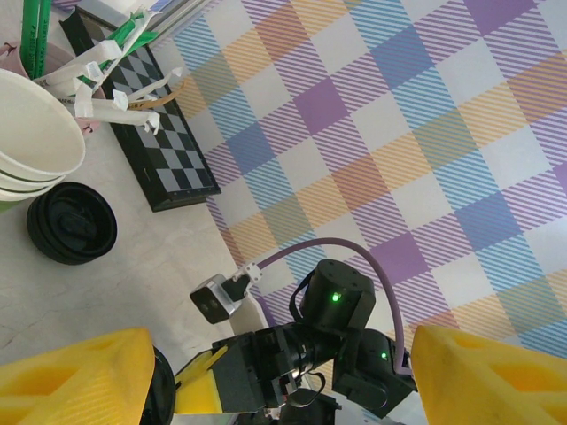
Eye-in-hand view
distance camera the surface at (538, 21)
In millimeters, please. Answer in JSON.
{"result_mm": 588}
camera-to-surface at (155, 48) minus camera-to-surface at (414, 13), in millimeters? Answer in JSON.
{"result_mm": 159}
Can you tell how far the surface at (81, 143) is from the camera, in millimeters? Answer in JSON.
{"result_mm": 292}
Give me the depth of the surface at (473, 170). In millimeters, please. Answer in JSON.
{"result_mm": 648}
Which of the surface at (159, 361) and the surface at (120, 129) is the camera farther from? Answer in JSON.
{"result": "surface at (120, 129)"}
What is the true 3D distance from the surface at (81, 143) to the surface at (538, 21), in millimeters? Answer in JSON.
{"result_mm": 728}
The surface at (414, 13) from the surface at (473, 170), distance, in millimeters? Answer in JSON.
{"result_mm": 313}
